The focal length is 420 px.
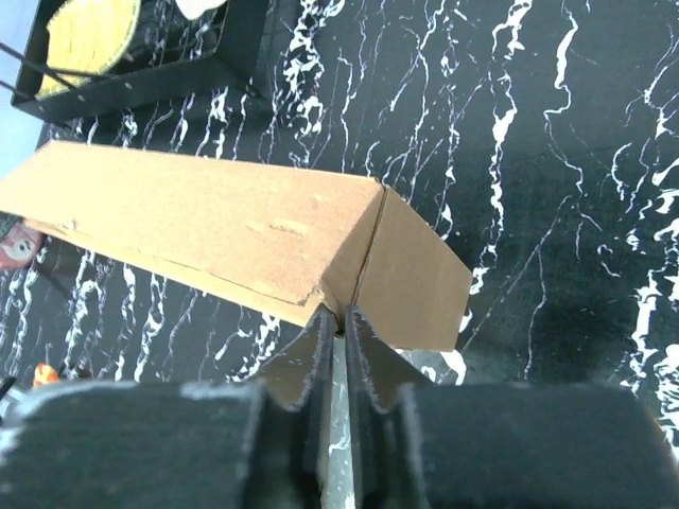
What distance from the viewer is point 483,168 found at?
12.76 inches

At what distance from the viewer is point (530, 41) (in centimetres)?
32.6

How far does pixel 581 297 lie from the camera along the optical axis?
10.85 inches

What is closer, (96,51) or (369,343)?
(369,343)

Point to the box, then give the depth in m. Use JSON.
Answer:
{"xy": [212, 228], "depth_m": 0.170}

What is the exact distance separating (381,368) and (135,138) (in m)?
0.568

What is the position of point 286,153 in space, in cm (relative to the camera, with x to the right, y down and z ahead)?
(-5.7, -10.7, 41.9)

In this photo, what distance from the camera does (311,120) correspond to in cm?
41.3

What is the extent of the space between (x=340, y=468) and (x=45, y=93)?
609mm

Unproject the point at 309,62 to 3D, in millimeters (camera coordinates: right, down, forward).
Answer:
(-36, -205, 430)

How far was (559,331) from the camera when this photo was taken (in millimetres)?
278

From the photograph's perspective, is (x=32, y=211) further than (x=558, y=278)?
No

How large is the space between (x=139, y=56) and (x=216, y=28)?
14.5cm

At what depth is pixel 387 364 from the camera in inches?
3.54

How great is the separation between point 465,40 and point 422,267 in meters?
0.246

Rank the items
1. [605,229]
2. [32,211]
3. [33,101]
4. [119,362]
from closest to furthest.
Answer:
[32,211] < [605,229] < [119,362] < [33,101]

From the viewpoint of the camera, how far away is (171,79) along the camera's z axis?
17.29 inches

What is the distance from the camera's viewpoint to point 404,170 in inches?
13.96
